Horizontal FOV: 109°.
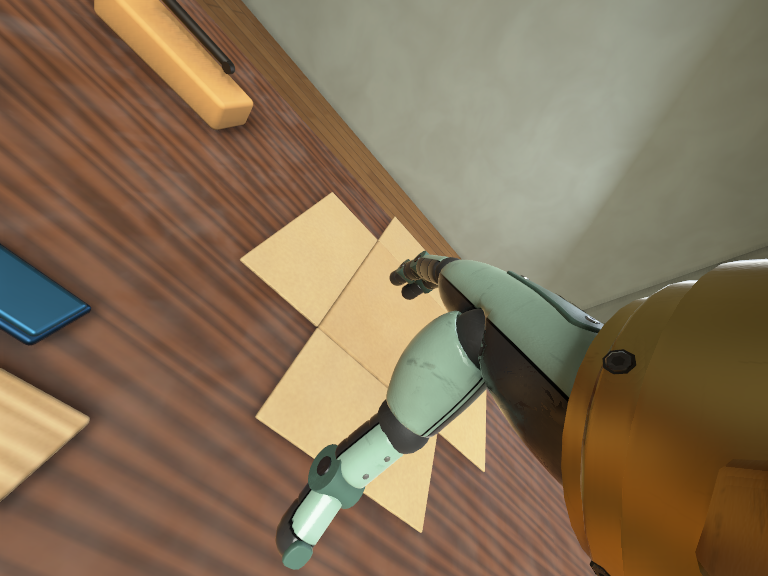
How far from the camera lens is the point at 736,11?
1512 millimetres

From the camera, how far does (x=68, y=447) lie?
16.3 centimetres

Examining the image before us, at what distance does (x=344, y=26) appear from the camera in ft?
6.761

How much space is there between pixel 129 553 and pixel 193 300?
16.8 centimetres

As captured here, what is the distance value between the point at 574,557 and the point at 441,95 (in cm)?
257.5

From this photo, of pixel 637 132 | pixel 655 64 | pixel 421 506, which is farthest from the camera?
pixel 637 132

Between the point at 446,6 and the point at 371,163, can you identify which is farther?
the point at 371,163

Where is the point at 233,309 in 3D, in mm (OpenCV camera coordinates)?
(-145, 21, 264)

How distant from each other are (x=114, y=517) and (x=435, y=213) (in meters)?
2.765

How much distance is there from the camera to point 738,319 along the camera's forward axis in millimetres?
31

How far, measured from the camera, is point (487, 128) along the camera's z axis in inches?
85.29

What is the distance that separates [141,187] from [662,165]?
294.3 centimetres

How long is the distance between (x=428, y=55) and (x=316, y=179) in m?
2.238

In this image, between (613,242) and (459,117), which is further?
(613,242)

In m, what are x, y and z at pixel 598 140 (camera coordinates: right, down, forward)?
(1.575, -1.083, 2.007)

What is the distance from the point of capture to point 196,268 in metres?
0.257

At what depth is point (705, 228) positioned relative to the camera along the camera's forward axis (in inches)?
83.61

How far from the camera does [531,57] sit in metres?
1.859

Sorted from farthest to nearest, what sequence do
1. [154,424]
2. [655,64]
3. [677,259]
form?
[677,259] → [655,64] → [154,424]

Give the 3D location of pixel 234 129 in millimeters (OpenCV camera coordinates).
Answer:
(-202, -215, 370)

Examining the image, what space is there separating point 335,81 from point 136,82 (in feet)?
8.196

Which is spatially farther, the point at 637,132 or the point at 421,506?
the point at 637,132

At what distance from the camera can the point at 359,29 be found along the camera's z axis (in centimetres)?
204.5
